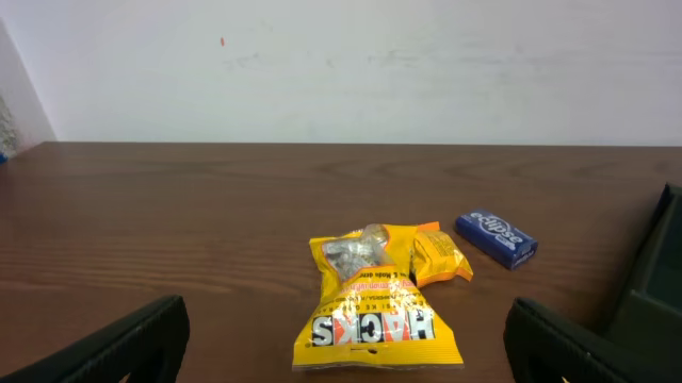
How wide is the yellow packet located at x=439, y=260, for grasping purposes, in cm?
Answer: It measures about 4.9 centimeters.
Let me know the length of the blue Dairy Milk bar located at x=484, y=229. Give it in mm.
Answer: close to 76 millimeters
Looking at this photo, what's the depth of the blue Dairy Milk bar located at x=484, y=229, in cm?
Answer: I'd say 35.9 centimeters.
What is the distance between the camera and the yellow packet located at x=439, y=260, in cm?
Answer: 31.4 centimeters or so.
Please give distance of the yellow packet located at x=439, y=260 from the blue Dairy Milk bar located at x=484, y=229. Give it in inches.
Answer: I get 3.1 inches.
